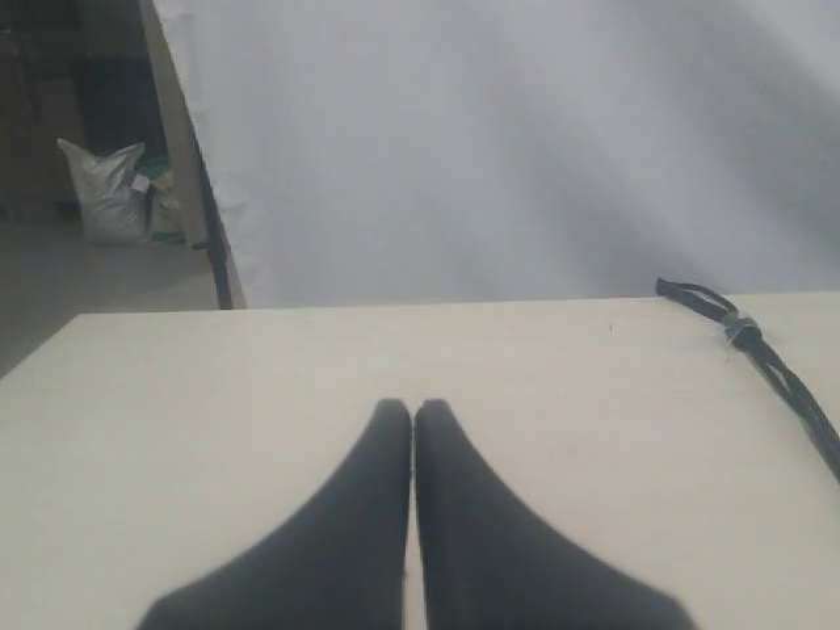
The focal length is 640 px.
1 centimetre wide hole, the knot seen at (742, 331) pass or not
no
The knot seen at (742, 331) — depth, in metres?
0.596
